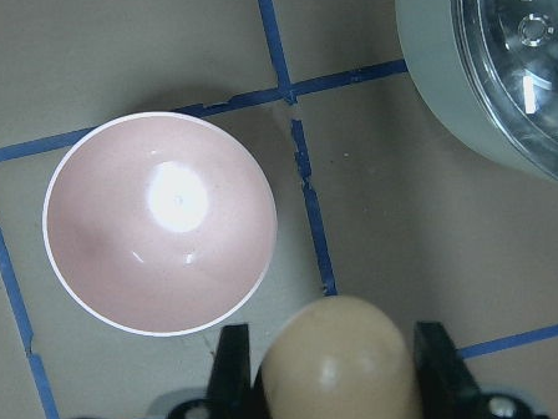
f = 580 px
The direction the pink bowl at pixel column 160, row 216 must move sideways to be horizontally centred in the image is right.
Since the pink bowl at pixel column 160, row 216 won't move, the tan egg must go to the left in the image to meet it.
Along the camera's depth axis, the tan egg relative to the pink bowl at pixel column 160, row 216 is closer.
